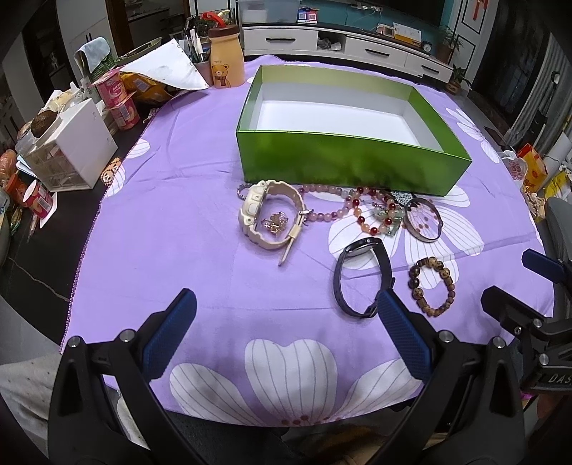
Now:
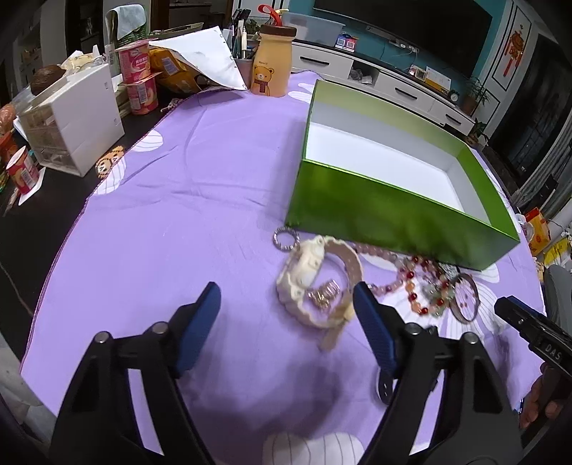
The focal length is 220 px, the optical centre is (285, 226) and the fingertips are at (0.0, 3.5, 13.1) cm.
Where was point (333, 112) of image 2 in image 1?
[282, 88]
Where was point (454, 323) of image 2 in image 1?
[414, 242]
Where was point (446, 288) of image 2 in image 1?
[392, 208]
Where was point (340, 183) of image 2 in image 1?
[281, 142]
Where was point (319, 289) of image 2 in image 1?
[271, 220]
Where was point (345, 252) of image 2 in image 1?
[288, 190]
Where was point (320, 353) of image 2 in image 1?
[280, 268]
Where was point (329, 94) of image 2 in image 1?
[275, 74]
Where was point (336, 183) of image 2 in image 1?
[278, 142]
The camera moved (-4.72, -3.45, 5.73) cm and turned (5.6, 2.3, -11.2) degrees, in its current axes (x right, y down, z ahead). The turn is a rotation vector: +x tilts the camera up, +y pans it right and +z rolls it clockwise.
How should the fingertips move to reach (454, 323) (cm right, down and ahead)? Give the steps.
In image 1: (414, 242)
Lens distortion: too large to triangulate
Estimated depth ≈ 16.1 cm
Right of the camera ≈ 17.5 cm
Down from the camera ≈ 10.0 cm
Offset = (right, down, depth) - fingertips = (17.5, 10.0, 16.1) - (0.0, 3.5, 13.1) = (17.5, 6.5, 3.0) cm
Between the fingers? no
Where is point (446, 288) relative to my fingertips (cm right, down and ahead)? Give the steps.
In image 1: (392, 208)
Lens distortion: too large to triangulate
Estimated depth ≈ 16.3 cm
Right of the camera ≈ 15.4 cm
Down from the camera ≈ 5.9 cm
Offset = (right, down, depth) - fingertips = (15.4, 5.9, 16.3) - (0.0, 3.5, 13.1) = (15.4, 2.4, 3.2) cm
Between the fingers? no
